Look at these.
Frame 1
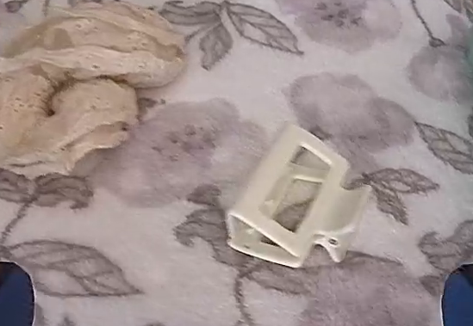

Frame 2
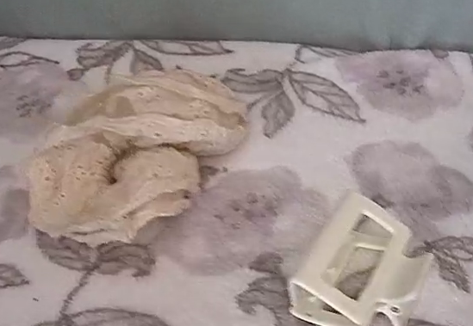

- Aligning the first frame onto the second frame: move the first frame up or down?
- down
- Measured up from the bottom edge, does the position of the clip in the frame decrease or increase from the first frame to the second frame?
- decrease
